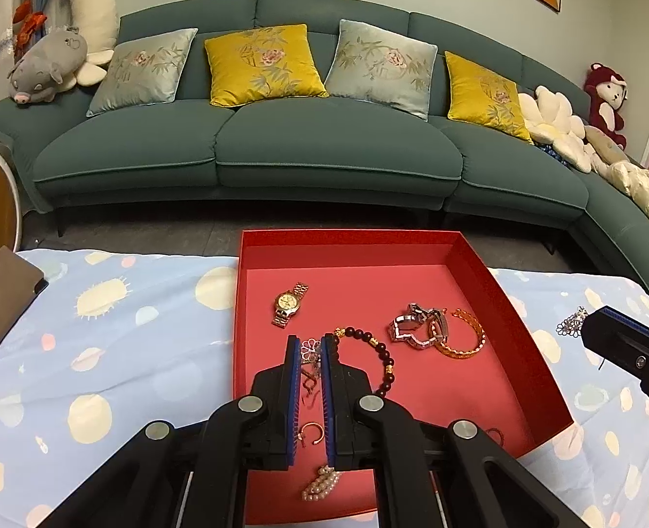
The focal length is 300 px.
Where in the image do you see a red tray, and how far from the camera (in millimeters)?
(525, 343), 213 millimeters

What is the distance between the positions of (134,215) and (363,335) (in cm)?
110.6

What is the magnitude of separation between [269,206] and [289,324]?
3.008ft

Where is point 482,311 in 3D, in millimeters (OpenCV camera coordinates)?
(162, 47, 275)

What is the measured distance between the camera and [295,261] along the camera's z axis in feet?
0.995

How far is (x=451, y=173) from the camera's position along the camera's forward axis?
2.601ft

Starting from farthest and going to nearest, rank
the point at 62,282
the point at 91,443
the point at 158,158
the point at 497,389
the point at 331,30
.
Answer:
1. the point at 331,30
2. the point at 158,158
3. the point at 62,282
4. the point at 497,389
5. the point at 91,443

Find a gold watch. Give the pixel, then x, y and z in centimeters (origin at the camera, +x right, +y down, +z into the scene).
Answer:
(289, 304), at (-3.0, 3.5, 25.8)

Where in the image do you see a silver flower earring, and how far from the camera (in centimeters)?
(310, 350), 23.7 centimeters

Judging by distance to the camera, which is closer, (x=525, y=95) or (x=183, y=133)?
(x=183, y=133)

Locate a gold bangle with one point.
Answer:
[462, 338]

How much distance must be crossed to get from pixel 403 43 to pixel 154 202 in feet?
3.913

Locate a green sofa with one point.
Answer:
(311,153)

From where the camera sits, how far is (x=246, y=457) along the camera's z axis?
0.063m

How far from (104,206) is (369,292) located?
1.264m

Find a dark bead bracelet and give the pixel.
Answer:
[382, 355]

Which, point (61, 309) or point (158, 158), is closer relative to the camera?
point (61, 309)

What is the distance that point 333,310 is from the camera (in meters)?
0.276

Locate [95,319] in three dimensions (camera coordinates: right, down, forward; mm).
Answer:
(-219, 52, 224)

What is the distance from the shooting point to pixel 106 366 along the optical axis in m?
0.194

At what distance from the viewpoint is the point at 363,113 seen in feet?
2.818

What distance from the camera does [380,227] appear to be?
1084mm

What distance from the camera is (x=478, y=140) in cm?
86.8
